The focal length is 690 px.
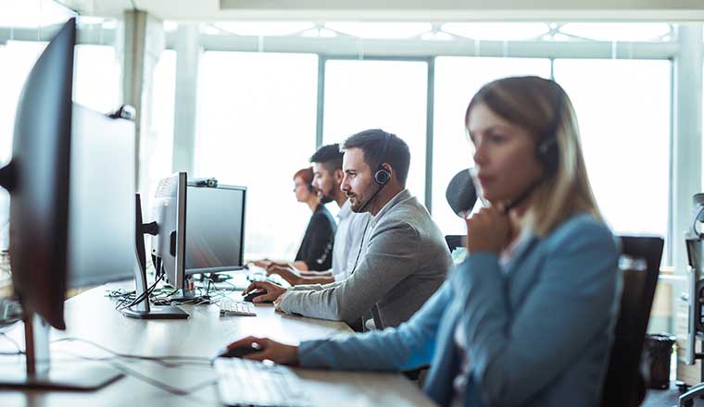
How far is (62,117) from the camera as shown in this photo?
1073mm

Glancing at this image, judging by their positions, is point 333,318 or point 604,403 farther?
point 333,318

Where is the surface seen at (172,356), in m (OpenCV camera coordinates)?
(-0.39, 0.33, 1.47)

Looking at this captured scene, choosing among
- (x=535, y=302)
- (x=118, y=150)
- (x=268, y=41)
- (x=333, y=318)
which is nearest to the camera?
(x=535, y=302)

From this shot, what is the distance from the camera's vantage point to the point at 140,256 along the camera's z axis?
83.1 inches

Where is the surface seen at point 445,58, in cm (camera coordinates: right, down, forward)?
(76, -119, 562)

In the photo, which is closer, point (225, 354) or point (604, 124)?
point (225, 354)

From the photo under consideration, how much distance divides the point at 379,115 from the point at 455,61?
77cm

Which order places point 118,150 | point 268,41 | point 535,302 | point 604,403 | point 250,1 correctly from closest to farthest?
point 535,302
point 604,403
point 118,150
point 250,1
point 268,41

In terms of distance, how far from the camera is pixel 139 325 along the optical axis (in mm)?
1906

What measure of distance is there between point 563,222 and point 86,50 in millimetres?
3544

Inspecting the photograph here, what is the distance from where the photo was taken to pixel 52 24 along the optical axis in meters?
3.00

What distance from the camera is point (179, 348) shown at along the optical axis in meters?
1.58

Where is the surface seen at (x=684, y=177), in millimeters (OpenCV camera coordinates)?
(2651, -211, 5473)

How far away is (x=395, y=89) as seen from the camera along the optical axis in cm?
564

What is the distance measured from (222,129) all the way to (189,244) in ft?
10.5

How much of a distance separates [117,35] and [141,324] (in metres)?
3.29

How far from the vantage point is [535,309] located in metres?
0.96

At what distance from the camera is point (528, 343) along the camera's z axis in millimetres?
955

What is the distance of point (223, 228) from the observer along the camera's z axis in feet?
9.57

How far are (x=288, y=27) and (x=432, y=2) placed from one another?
4.67 feet

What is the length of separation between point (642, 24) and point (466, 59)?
141 centimetres

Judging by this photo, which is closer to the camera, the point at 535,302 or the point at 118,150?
the point at 535,302
